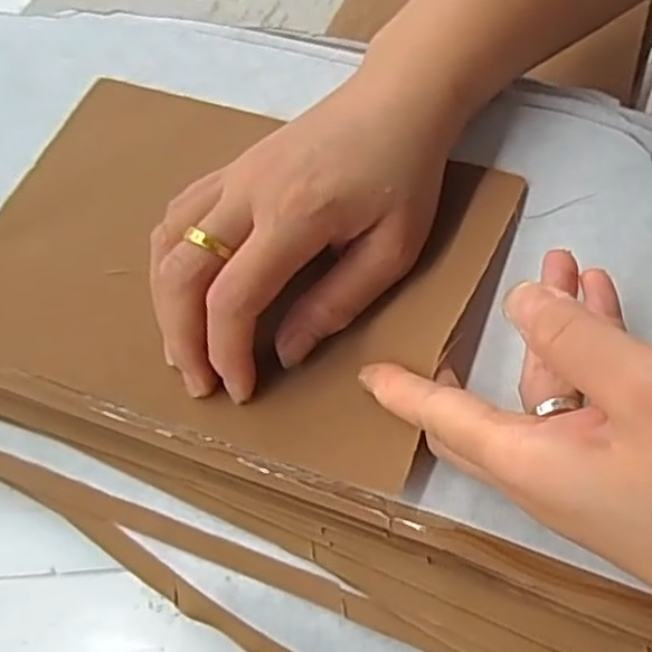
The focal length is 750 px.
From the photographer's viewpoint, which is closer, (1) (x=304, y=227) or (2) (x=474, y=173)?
(1) (x=304, y=227)

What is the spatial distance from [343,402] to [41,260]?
145 mm

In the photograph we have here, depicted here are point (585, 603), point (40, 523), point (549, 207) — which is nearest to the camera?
point (585, 603)

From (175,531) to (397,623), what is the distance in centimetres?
8.8

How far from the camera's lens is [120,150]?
0.35m

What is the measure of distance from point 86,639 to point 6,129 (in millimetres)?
224

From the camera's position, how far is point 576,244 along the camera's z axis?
0.28 meters

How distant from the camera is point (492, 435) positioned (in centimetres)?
19.8

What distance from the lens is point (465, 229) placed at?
0.28 meters

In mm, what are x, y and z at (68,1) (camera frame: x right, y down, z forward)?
(-150, -192, 480)

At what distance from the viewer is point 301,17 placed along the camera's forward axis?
446mm

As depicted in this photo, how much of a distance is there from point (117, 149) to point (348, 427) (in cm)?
17.6

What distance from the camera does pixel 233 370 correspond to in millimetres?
259

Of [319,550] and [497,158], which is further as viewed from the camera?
[497,158]

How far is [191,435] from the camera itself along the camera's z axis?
0.27 m

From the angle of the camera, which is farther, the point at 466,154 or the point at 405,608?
the point at 466,154

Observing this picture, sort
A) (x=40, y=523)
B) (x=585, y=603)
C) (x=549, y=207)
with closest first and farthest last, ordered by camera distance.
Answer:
(x=585, y=603) → (x=549, y=207) → (x=40, y=523)

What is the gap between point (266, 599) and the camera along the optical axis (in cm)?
25.6

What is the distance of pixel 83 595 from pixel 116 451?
6.1cm

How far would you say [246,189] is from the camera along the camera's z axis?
26.2cm

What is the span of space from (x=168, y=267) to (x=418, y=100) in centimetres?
10.5

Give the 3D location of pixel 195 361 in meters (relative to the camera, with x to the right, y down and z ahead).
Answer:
(-0.044, 0.013, 0.266)

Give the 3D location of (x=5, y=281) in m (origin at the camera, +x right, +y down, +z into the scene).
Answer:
(-0.126, -0.017, 0.318)
